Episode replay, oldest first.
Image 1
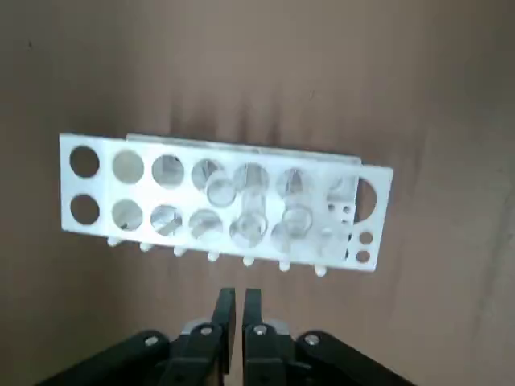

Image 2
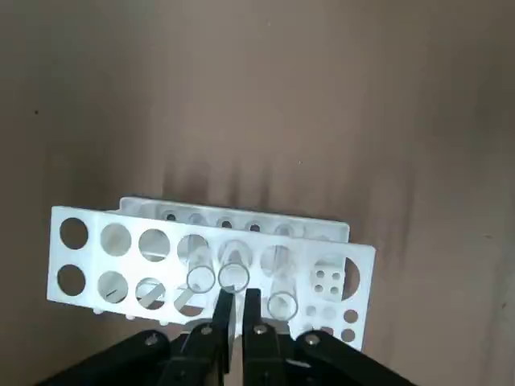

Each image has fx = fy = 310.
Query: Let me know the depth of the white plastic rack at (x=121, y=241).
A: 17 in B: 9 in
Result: B: 9 in
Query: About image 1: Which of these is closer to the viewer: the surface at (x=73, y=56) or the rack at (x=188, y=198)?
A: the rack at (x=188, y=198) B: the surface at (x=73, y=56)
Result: A: the rack at (x=188, y=198)
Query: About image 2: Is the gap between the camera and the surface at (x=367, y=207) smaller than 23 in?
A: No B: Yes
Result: B: Yes
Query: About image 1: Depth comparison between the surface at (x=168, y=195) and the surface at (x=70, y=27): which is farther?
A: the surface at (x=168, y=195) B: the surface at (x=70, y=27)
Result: B: the surface at (x=70, y=27)
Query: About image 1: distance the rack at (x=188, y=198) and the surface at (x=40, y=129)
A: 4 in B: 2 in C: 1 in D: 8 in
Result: D: 8 in
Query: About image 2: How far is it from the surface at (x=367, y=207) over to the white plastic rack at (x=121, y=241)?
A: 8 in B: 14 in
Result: A: 8 in
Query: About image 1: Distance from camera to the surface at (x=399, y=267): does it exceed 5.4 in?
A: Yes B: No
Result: A: Yes
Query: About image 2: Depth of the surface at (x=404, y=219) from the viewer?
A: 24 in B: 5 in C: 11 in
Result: C: 11 in
